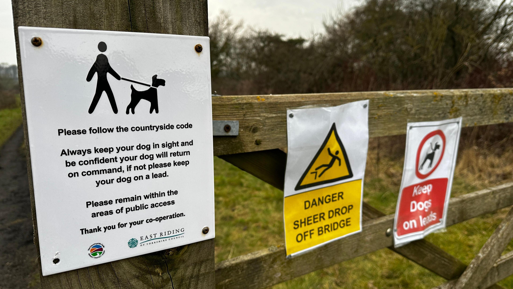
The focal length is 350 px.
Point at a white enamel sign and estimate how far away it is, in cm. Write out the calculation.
Location: (117, 144)
Endpoints: (111, 33), (123, 257)
Apparent span = sqrt((123 - 111)^2 + (257 - 33)^2) = 224 px
Actual span: about 27.0 cm
Distance from the camera = focal length * actual span / apparent span = 350 * 27.0 / 224 = 42.2 cm
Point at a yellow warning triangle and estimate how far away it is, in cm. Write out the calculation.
Location: (327, 163)
Endpoints: (296, 190), (341, 142)
Apparent span = sqrt((341 - 296)^2 + (190 - 142)^2) = 66 px
Actual span: about 12.8 cm
Distance from the camera = focal length * actual span / apparent span = 350 * 12.8 / 66 = 67.9 cm
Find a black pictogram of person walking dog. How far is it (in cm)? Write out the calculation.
Location: (105, 86)
Endpoints: (89, 70), (157, 104)
Apparent span = sqrt((157 - 89)^2 + (104 - 70)^2) = 76 px
Actual span: about 8.8 cm
Distance from the camera = focal length * actual span / apparent span = 350 * 8.8 / 76 = 40.5 cm
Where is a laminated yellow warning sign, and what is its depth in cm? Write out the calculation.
Location: (324, 174)
Endpoints: (309, 250), (337, 106)
Apparent span = sqrt((337 - 309)^2 + (250 - 106)^2) = 147 px
Actual span: about 28.4 cm
Distance from the camera = focal length * actual span / apparent span = 350 * 28.4 / 147 = 67.6 cm
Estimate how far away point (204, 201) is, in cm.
47.8
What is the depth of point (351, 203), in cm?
73.7
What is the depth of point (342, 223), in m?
0.73
